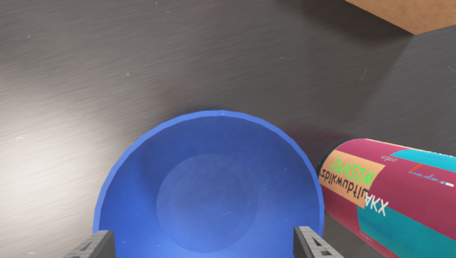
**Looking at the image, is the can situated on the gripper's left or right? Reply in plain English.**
The can? right.

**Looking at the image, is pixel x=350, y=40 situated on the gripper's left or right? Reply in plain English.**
Pixel x=350, y=40? right.

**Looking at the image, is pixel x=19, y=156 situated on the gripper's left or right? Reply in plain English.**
Pixel x=19, y=156? left.

